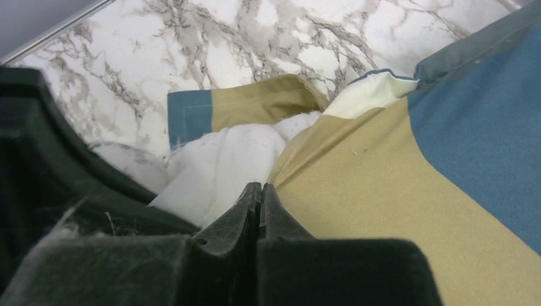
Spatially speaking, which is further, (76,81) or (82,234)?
(76,81)

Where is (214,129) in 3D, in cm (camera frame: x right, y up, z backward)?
(-7.1, 3.1, -34.0)

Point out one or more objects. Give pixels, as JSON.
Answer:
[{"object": "pillowcase", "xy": [396, 191]}]

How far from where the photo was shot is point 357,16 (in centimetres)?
37.7

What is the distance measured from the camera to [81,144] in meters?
0.13

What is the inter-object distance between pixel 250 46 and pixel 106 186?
0.29 meters

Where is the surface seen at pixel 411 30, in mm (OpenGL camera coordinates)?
(187, 167, -369)

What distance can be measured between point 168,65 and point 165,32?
0.05 meters

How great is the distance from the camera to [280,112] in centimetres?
33.5

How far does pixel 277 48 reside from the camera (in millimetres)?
369

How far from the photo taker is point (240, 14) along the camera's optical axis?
0.38 m

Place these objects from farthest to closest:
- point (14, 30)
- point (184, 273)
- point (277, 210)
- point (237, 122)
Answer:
point (14, 30) → point (237, 122) → point (277, 210) → point (184, 273)

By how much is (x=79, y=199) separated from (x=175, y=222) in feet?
0.18

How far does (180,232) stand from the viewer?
157mm

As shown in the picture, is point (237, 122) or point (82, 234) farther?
point (237, 122)

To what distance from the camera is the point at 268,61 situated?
364 mm

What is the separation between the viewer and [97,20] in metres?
0.39

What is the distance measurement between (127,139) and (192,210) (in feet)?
0.74
